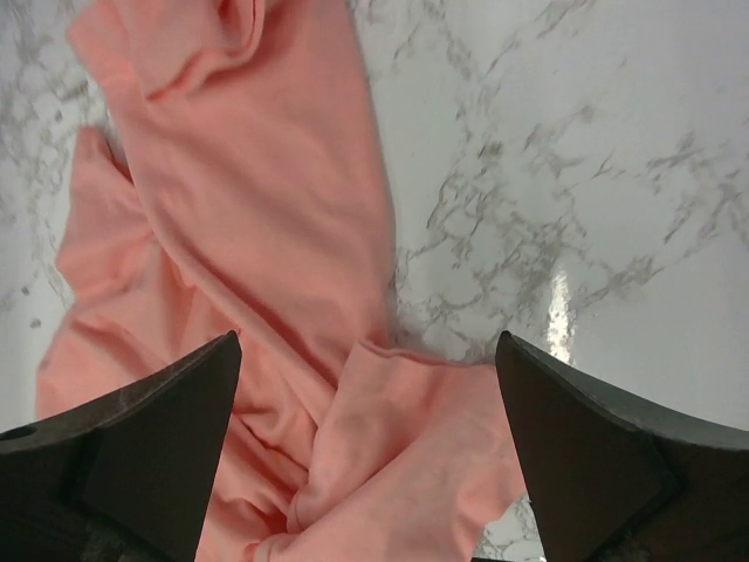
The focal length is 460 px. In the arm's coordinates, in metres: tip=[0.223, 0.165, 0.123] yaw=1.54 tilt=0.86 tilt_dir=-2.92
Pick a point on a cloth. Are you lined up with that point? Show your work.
Cloth: pixel (242, 219)
Going straight down, the gripper lands at: (425, 310)
Gap right in the image ≈ -0.101 m
Gap up in the image ≈ 0.052 m
Image right, in the arm's axes = (cos(yaw), sin(yaw)) = (cos(1.54), sin(1.54)) = (0.031, 1.000)
Image up, in the arm's axes = (-sin(yaw), cos(yaw)) = (-1.000, 0.031)
Move = gap right × image right + gap up × image up = -0.101 × (0.031, 1.000) + 0.052 × (-1.000, 0.031) = (-0.055, -0.099) m
Target = tip + move = (0.223, 0.165) + (-0.055, -0.099) = (0.168, 0.066) m
Distance to move = √((-0.055)² + (-0.099)²) = 0.113 m
Lined up (within 0.02 m)? 0.113 ≥ 0.02, so no
